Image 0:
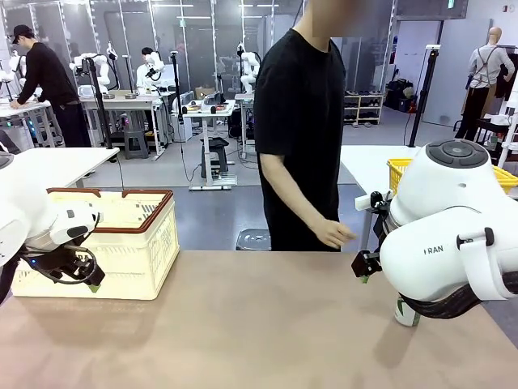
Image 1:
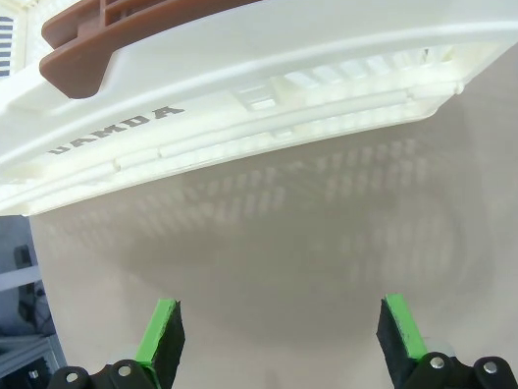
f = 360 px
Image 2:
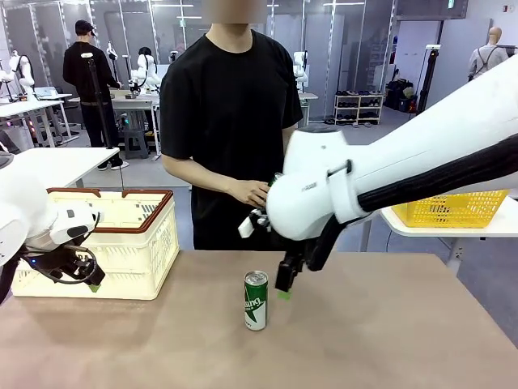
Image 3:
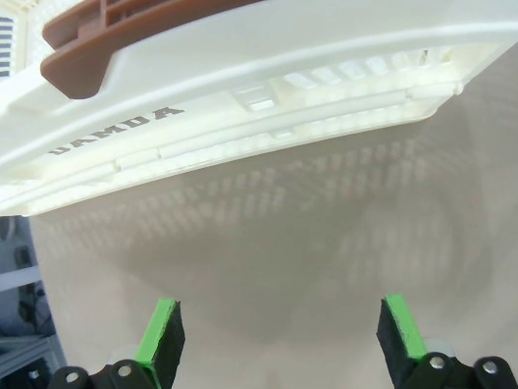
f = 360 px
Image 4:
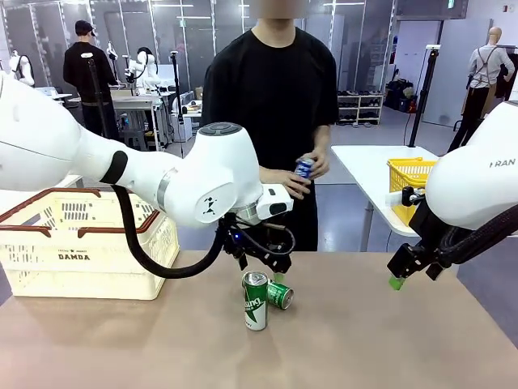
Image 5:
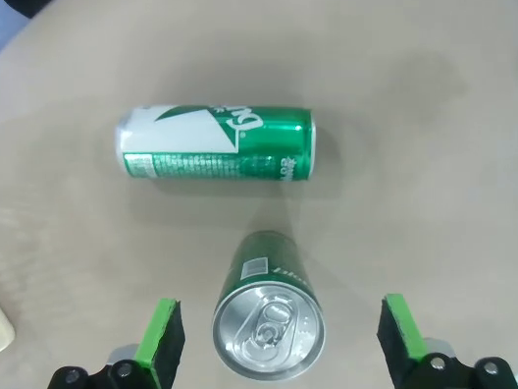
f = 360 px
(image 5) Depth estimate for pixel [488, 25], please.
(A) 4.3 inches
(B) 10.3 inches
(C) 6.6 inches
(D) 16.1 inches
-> B
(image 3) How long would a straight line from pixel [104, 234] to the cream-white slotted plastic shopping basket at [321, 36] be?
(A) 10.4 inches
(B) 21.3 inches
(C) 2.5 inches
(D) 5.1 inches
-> A
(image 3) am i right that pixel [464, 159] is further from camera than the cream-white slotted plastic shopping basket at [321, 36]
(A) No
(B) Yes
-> B
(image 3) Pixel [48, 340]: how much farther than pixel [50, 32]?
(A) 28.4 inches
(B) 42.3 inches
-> B
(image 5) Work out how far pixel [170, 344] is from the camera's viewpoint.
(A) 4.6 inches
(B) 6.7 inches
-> A
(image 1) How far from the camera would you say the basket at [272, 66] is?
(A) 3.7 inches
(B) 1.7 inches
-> A
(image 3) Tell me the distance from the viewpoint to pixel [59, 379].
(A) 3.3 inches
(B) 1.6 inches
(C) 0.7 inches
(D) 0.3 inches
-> A
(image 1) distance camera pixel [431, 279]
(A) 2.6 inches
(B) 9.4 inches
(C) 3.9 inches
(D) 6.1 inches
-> B
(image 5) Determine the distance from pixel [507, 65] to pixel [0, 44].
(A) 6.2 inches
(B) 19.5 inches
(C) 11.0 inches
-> B
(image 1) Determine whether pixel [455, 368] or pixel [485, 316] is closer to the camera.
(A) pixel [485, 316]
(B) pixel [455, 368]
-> B
